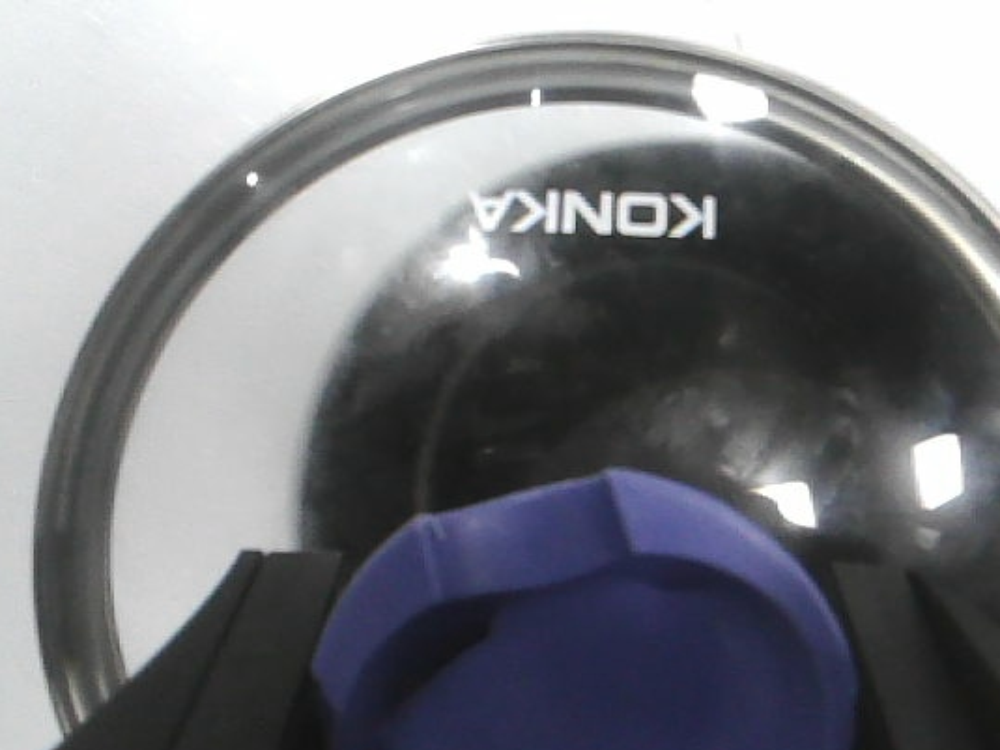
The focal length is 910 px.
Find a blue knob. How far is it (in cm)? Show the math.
Position in the image: (571, 672)
Edge pixels: (324, 703), (850, 662)
Span in the image = sqrt((850 - 324)^2 + (703 - 662)^2) = 528 px
Actual span: about 5.0 cm
Depth = focal length * actual span / span in the image = 910 * 5.0 / 528 = 8.6 cm
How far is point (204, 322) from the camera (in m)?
0.221
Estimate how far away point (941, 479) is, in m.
0.205
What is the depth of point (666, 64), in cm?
21.1
